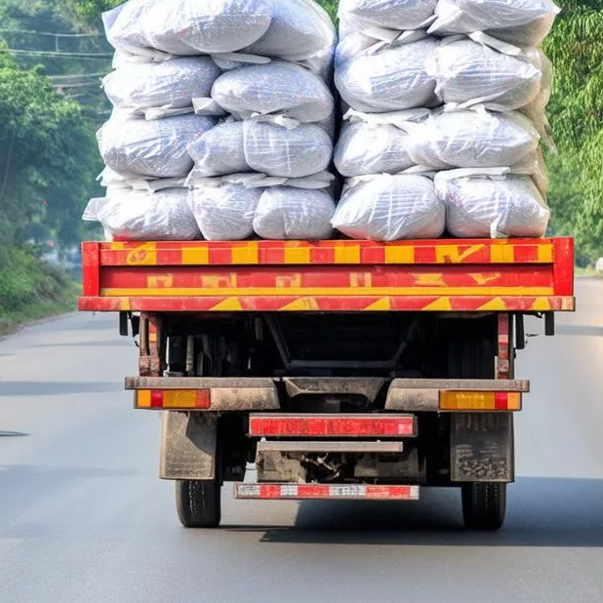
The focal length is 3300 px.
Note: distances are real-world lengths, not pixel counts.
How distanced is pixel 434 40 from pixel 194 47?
1.35 metres

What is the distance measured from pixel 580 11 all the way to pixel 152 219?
84.5 ft

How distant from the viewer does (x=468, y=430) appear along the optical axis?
17543 millimetres

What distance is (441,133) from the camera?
17.5m

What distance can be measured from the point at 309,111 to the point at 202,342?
1586 mm

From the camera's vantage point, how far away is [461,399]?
672 inches

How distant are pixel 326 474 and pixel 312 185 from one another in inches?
61.8

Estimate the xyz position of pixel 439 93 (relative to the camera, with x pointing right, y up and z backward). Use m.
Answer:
(0.75, 1.13, -17.87)

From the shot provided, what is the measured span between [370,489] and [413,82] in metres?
2.26

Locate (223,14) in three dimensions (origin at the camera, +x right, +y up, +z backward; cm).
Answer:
(-42, 154, -1771)

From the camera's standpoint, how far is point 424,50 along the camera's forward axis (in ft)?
59.2

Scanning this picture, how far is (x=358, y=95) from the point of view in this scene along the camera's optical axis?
17.9m

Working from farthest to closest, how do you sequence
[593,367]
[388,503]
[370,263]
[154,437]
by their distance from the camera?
1. [593,367]
2. [154,437]
3. [388,503]
4. [370,263]

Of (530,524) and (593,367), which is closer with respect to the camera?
(530,524)

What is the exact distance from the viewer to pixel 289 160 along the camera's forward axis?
17.6 m

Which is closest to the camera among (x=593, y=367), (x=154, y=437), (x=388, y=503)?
(x=388, y=503)

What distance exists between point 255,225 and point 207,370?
5.30ft

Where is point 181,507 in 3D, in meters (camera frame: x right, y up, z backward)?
(-0.67, -1.15, -18.45)

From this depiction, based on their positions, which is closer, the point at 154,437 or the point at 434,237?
the point at 434,237

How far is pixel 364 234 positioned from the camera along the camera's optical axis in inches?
681

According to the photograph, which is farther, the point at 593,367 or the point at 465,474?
the point at 593,367

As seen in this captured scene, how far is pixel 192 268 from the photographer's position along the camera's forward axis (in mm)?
17426

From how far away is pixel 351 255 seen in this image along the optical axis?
17.2 m
